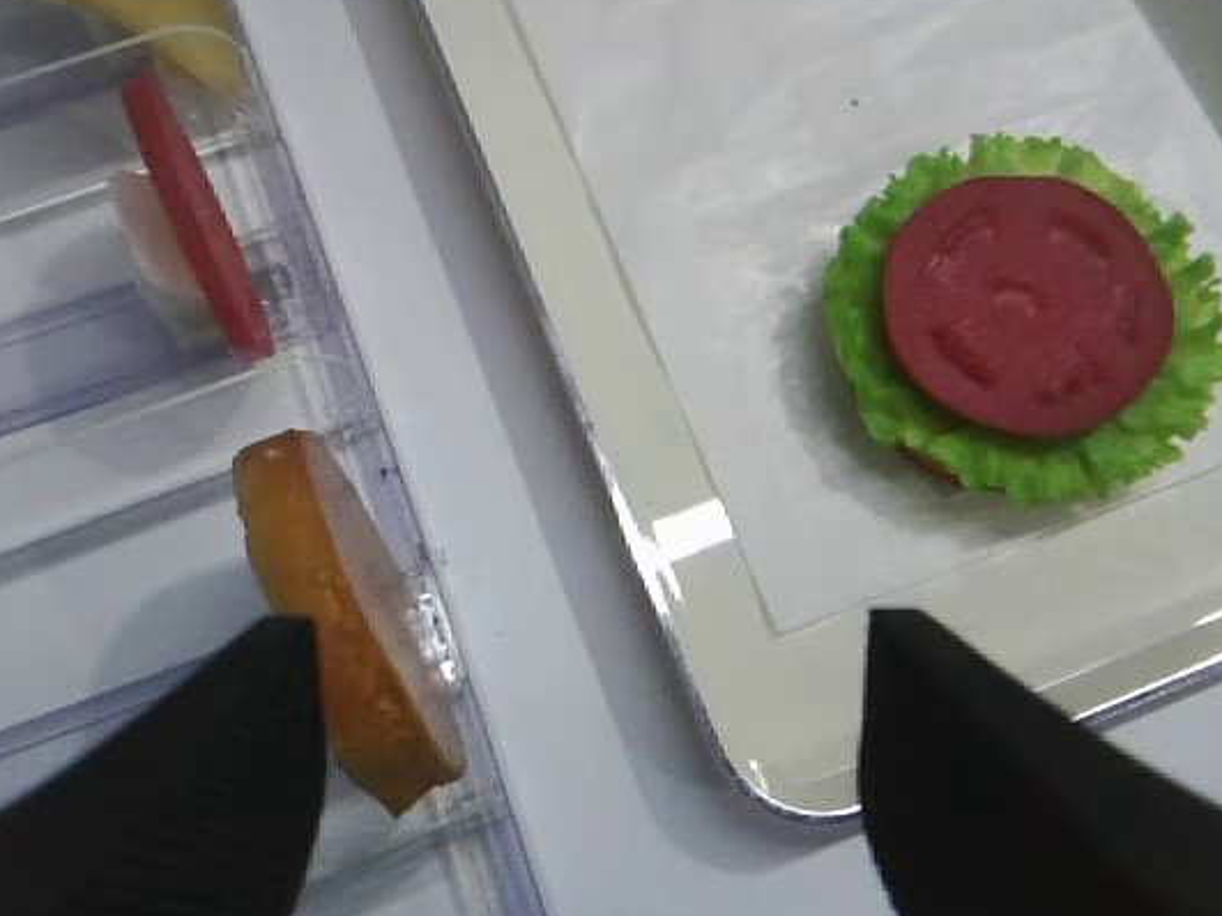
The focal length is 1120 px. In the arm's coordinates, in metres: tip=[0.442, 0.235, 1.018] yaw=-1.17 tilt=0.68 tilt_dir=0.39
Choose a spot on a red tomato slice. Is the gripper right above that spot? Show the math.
Red tomato slice: pixel (1029, 309)
Where the gripper would land: (576, 748)
Gap right in the picture ~ 0.133 m
Gap up in the picture ~ 0.121 m
Picture right, in the arm's axes = (cos(yaw), sin(yaw)) = (cos(-1.17), sin(-1.17)) = (0.390, -0.921)
Picture up, in the arm's axes = (-sin(yaw), cos(yaw)) = (0.921, 0.390)
Move = gap right * picture right + gap up * picture up = 0.133 * (0.390, -0.921) + 0.121 * (0.921, 0.390) = (0.163, -0.075) m
Target = tip + move = (0.442, 0.235) + (0.163, -0.075) = (0.605, 0.160) m
Length of the move = sqrt(0.163**2 + (-0.075)**2) = 0.179 m
Lined up (within 0.02 m)? 0.179 >= 0.02, so no
